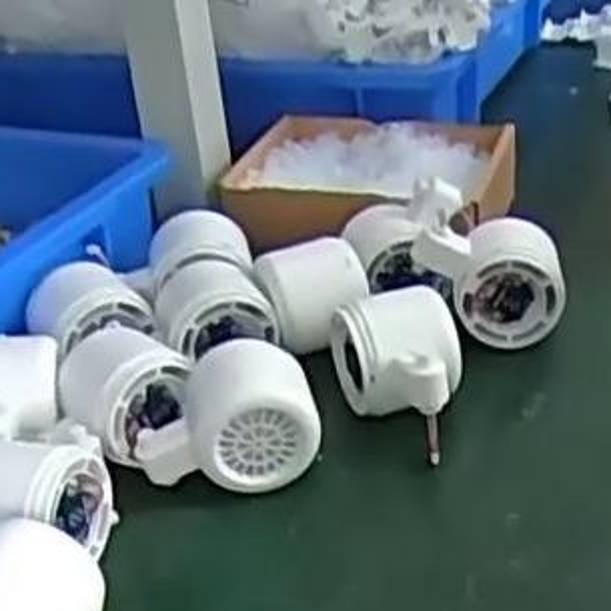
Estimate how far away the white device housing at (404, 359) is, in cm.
58.2
